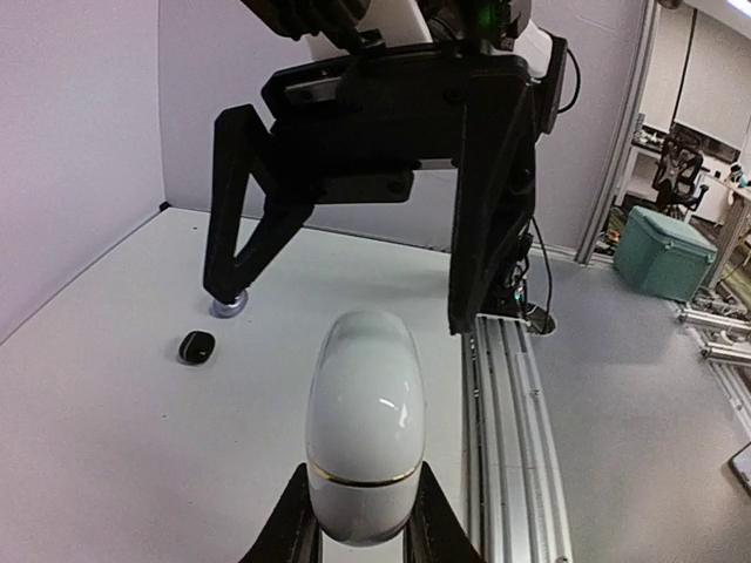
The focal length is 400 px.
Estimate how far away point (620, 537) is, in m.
0.316
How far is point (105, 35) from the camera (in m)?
0.559
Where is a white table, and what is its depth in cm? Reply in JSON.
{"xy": [94, 446], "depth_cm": 36.3}
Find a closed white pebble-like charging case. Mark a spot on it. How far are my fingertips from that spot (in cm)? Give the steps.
Where the fingertips would meet: pixel (363, 480), depth ≈ 9.3 cm
Closed white pebble-like charging case: pixel (360, 428), depth ≈ 6.0 cm
Forward = object depth - fingertip depth = 6.0 - 9.3 = -3.3 cm
Right of the fingertips ≈ 0.0 cm
Down from the fingertips ≈ -2.8 cm
Total distance = sqrt(forward^2 + right^2 + down^2) = sqrt((-3.3)^2 + 0.0^2 + (-2.8)^2) = 4.3 cm
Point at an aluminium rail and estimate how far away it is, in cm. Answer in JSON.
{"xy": [505, 434], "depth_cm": 44.7}
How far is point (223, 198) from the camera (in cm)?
14.4
